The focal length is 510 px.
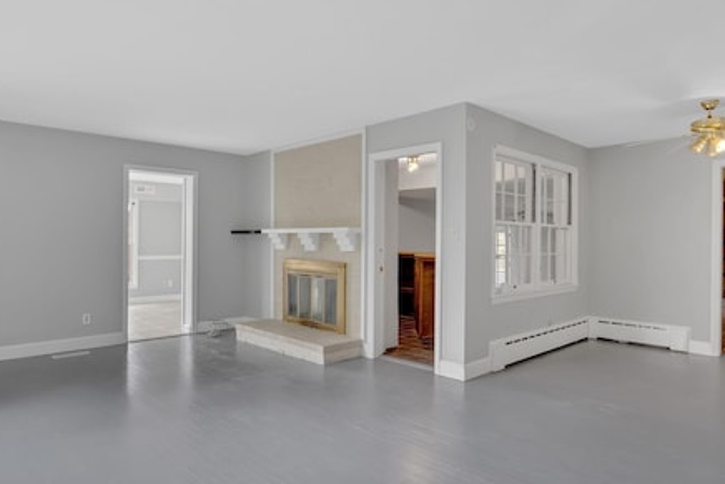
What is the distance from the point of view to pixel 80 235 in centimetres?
569

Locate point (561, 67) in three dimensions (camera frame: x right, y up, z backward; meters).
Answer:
(1.36, 1.20, -3.44)

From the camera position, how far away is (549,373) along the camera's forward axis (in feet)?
15.4

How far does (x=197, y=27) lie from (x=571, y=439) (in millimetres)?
3342

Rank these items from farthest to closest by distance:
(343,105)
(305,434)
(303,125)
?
(303,125)
(343,105)
(305,434)

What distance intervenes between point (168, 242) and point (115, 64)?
7.42 metres

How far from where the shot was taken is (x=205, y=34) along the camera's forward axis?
301 cm

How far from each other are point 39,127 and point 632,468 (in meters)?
6.09

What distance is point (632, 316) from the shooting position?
6013mm

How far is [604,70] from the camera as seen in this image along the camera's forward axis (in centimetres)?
348

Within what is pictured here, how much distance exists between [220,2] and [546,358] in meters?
4.51

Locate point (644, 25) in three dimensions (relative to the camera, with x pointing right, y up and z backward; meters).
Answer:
(1.55, 1.18, -2.74)

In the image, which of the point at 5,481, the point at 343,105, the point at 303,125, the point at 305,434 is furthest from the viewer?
the point at 303,125

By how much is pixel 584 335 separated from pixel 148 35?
5.72 meters

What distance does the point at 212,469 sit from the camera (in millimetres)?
2746

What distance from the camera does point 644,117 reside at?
186 inches

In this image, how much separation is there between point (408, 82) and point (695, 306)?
4.21 metres

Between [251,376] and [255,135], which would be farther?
[255,135]

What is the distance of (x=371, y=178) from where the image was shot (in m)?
5.27

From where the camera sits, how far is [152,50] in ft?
10.8

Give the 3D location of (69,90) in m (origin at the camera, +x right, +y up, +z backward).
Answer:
(-2.37, 1.22, -4.16)

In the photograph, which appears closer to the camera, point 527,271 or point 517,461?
point 517,461

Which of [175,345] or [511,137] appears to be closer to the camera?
[511,137]
